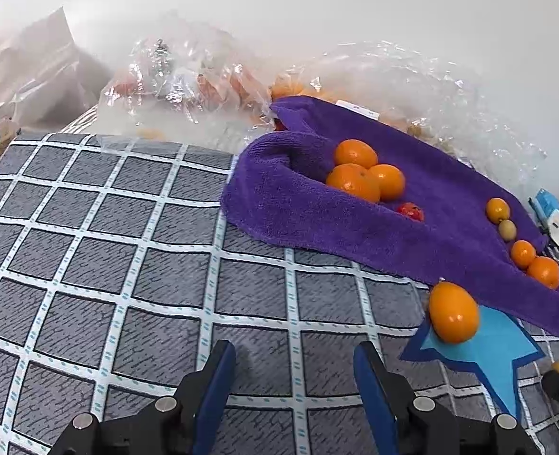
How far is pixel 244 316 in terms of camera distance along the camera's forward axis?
13.2cm

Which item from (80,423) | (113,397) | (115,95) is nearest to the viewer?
(80,423)

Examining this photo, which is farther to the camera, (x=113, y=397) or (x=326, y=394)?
(x=326, y=394)

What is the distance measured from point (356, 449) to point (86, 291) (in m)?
0.144

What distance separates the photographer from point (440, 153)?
323 mm

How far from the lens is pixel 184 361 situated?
0.355ft

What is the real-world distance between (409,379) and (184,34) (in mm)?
382

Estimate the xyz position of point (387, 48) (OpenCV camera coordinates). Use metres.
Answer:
(0.138, -0.249, 0.325)

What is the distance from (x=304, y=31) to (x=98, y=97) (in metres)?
0.370

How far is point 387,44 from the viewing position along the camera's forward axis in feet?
1.062

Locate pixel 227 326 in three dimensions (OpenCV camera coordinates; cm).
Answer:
(-2.4, 4.4, 12.6)

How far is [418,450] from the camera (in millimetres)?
50

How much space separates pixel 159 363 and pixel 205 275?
0.169 ft

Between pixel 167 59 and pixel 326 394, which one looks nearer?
pixel 326 394

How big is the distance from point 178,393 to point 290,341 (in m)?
0.065

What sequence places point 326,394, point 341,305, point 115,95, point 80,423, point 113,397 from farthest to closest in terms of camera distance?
1. point 115,95
2. point 341,305
3. point 326,394
4. point 113,397
5. point 80,423

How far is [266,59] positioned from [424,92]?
245mm

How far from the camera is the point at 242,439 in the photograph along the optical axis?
3.49 inches

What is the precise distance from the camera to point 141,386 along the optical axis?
0.095m

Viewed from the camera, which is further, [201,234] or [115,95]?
[115,95]

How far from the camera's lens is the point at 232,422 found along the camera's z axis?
9.3 cm

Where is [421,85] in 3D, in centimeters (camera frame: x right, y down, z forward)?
(21.0, -22.6, 37.4)

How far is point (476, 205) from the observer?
314mm
